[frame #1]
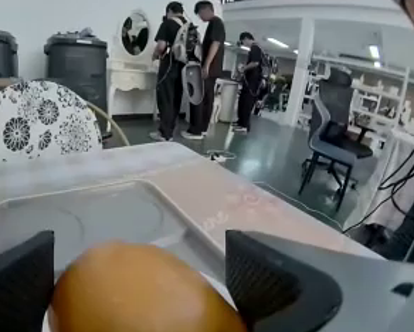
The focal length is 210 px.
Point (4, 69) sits 102cm from the camera.
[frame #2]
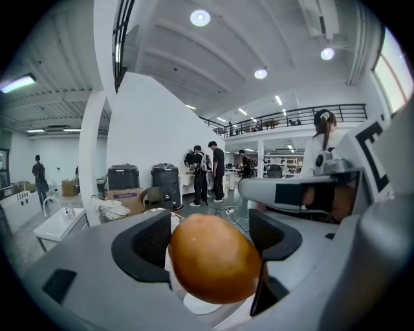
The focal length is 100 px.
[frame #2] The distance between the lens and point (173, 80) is 460cm.
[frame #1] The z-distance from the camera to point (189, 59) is 208cm.
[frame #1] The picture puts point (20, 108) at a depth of 45cm.
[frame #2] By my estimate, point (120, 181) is 131cm from the camera.
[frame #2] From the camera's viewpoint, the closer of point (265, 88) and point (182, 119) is point (182, 119).
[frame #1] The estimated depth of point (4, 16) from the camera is 116cm.
